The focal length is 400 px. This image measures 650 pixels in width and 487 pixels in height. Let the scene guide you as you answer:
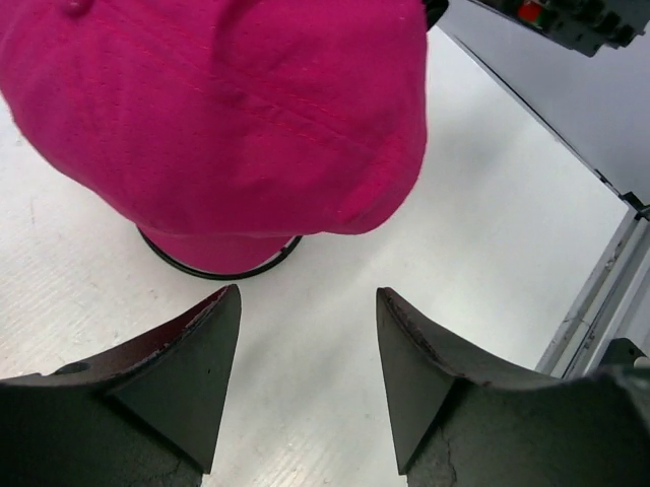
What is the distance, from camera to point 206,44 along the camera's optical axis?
0.353ft

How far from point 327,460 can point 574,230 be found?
1.108ft

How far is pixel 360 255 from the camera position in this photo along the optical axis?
0.34 m

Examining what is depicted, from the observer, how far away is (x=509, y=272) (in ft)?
1.24

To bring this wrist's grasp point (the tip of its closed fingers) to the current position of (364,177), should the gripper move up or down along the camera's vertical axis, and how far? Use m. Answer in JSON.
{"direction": "up", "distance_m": 0.043}

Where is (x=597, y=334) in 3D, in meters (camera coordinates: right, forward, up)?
(0.272, 0.391, -0.085)

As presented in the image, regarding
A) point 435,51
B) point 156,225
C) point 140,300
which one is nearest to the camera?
point 156,225

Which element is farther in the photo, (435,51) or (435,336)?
(435,51)

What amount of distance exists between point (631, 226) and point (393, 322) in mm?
491

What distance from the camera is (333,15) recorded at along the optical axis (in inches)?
4.50

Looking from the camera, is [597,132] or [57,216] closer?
[57,216]

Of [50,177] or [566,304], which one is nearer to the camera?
[50,177]

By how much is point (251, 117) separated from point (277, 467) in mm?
249

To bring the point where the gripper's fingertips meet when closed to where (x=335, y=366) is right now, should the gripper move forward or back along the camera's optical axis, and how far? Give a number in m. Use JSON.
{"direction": "forward", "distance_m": 0.160}

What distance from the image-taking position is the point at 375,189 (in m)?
0.15

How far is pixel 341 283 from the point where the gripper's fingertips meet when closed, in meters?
0.18

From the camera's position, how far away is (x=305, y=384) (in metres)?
0.30

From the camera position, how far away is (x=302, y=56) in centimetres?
11.6

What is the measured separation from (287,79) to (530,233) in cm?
35.9

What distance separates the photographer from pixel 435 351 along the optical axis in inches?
3.38

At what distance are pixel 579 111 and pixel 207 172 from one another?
1.739 feet

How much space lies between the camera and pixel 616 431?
33mm

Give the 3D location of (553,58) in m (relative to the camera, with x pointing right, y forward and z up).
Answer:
(0.275, 0.471, 0.227)

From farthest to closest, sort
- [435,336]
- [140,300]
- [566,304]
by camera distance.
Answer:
[566,304] → [140,300] → [435,336]

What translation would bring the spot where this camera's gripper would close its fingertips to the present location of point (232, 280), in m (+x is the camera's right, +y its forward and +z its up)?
(-0.065, 0.160, -0.008)

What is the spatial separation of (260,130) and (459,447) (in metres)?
0.10

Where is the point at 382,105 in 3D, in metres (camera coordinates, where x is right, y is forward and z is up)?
(0.020, 0.132, 0.048)
